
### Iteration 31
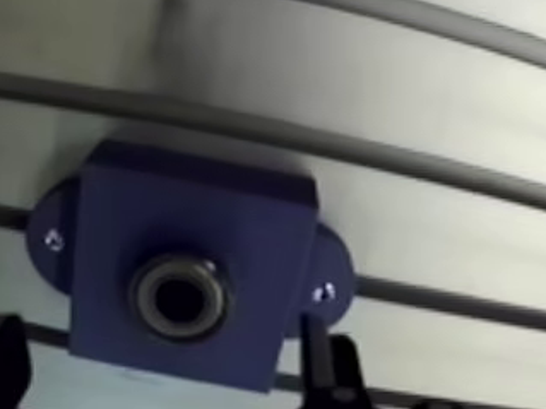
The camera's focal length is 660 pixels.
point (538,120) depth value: 21.3 centimeters.
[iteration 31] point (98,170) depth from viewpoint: 19.7 centimeters.

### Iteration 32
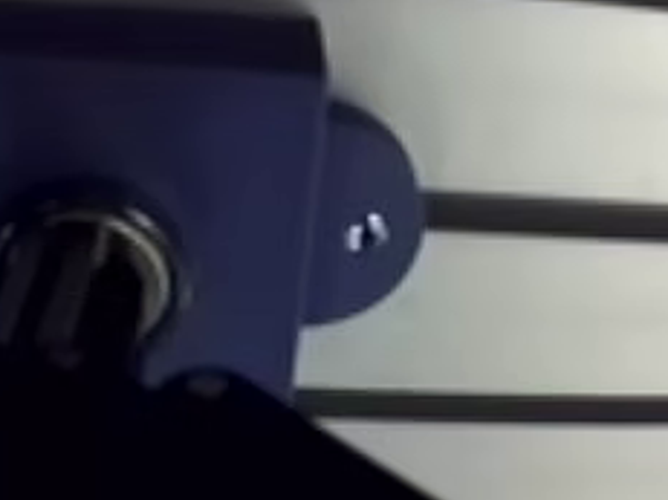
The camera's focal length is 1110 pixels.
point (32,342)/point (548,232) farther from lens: Point (548,232).
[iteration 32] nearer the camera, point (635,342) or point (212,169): Point (212,169).
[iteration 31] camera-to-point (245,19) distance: 20.3 centimeters.
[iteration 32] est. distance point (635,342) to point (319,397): 7.0 centimeters.
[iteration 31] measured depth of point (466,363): 25.3 centimeters.
